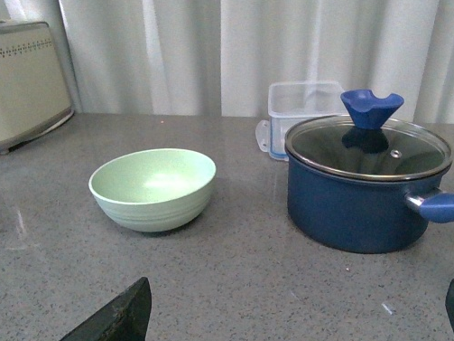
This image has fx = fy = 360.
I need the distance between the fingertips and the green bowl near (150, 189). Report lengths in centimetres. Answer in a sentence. The fingertips are 37.9 cm from the green bowl near (150, 189).
